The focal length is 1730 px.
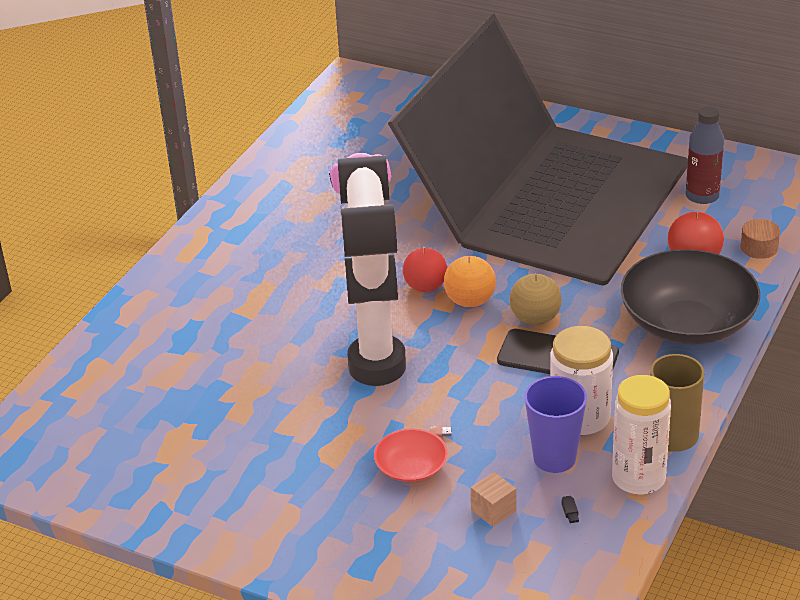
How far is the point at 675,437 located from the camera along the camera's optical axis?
7.282 ft

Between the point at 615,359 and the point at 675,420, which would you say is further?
the point at 615,359

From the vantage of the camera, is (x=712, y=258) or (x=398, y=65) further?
(x=398, y=65)

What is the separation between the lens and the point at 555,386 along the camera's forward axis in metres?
2.21

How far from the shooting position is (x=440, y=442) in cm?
224.0

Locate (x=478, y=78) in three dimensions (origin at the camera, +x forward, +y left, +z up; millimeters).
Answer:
(2697, -123, 346)

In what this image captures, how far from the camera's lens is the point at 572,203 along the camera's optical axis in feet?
8.72

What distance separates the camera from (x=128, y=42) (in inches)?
194.95

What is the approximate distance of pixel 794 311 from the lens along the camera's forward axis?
2.97 m

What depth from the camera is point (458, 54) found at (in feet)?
8.76

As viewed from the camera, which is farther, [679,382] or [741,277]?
[741,277]

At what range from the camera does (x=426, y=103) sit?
8.495 ft

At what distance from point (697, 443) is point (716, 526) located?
116.7 cm

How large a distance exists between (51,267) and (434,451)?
2.09 metres

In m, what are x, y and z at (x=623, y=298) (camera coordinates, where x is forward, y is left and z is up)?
(2.405, -0.311, 0.002)

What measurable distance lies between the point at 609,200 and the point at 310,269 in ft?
1.56

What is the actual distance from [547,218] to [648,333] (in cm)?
29.4
